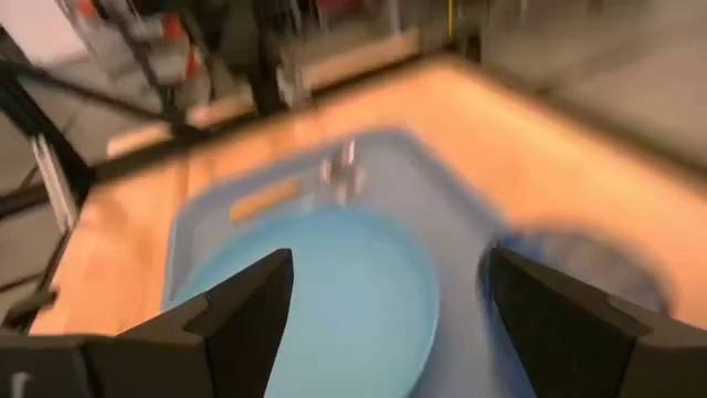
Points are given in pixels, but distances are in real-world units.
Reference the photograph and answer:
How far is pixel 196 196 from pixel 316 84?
13.76 inches

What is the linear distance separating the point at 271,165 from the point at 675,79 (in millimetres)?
2399

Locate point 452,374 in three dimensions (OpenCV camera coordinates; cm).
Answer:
(7.4, 13.2, 27.0)

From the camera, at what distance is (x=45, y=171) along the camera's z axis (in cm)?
53.7

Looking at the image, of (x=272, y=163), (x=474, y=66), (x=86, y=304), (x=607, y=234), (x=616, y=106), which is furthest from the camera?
(x=616, y=106)

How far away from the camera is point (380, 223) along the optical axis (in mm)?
398

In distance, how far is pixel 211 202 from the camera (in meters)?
0.490

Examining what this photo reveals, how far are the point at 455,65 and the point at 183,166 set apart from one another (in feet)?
1.733

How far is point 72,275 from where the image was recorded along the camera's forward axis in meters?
0.442

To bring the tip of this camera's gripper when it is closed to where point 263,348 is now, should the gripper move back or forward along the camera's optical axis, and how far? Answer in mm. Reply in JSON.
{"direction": "back", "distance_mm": 27}

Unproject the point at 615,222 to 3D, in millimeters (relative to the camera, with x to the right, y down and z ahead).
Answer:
(251, 22, 340)

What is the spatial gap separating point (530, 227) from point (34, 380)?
0.384 m

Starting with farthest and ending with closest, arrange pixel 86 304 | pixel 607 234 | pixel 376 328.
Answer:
pixel 86 304
pixel 607 234
pixel 376 328

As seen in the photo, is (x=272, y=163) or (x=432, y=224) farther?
(x=272, y=163)

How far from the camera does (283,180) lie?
51.1 cm

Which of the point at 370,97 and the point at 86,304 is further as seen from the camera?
the point at 370,97

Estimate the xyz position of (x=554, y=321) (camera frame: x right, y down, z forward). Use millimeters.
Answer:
(43, 26, 76)

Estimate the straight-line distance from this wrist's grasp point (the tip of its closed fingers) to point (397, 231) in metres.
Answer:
0.278

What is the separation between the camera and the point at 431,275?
30.8 centimetres

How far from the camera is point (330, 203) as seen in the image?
17.59 inches

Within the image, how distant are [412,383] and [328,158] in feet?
1.146

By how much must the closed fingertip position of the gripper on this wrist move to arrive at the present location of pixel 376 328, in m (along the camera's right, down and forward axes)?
(0.007, 0.089, 0.190)

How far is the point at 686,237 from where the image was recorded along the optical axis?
0.313 meters

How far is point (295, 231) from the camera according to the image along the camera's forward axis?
16.20 inches

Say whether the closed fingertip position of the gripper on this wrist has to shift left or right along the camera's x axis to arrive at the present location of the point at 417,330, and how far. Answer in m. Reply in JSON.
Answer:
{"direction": "right", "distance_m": 0.039}

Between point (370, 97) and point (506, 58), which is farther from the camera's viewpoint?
point (506, 58)

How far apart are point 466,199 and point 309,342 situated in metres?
0.229
